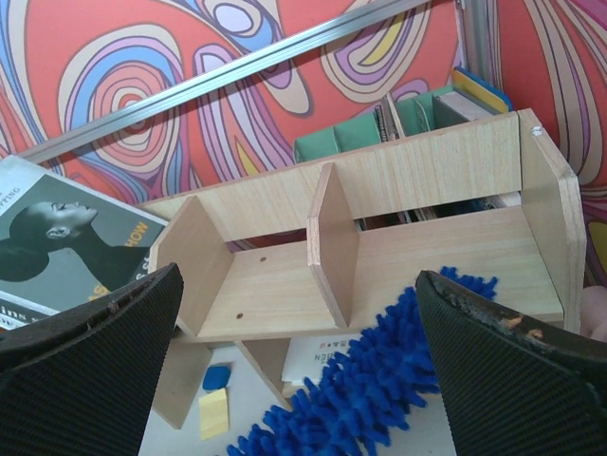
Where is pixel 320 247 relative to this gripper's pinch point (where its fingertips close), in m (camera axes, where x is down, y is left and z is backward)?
(-0.004, -0.017, -0.177)

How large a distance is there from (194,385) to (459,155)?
604 millimetres

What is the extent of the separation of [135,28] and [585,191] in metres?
0.73

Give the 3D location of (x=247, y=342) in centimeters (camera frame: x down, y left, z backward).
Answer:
(12.7, 6.4, -43.3)

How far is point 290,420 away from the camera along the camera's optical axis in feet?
0.93

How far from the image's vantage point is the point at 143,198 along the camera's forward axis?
0.83 metres

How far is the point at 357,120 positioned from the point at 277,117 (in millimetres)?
155

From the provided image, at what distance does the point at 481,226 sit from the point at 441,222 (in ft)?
0.14

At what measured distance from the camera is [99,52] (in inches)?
26.04

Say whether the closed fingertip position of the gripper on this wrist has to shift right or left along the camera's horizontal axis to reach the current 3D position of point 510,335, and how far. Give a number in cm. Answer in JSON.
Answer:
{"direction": "right", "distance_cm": 4.9}

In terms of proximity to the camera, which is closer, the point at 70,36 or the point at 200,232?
the point at 200,232

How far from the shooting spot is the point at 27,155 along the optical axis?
711 mm

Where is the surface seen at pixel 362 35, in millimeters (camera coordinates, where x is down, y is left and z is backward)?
(-339, -104, -645)

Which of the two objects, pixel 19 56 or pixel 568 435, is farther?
pixel 19 56

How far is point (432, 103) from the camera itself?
25.78 inches

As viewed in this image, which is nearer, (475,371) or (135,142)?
(475,371)

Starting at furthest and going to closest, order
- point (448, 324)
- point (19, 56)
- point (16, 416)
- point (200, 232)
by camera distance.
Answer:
1. point (19, 56)
2. point (200, 232)
3. point (448, 324)
4. point (16, 416)

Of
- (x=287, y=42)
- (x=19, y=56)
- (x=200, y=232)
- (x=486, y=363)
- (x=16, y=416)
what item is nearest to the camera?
(x=16, y=416)

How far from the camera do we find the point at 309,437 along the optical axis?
10.47 inches

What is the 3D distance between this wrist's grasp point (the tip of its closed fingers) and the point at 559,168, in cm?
22.5

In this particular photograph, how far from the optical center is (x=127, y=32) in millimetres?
645

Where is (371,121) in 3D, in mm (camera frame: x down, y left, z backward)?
(-212, -132, -718)

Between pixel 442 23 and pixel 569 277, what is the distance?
523mm

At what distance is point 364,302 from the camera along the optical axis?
1.250ft

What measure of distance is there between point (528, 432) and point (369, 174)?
0.35 metres

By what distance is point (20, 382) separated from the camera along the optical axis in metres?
0.07

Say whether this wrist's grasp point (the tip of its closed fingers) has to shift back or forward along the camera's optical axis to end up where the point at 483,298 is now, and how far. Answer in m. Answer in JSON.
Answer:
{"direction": "back", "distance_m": 0.040}
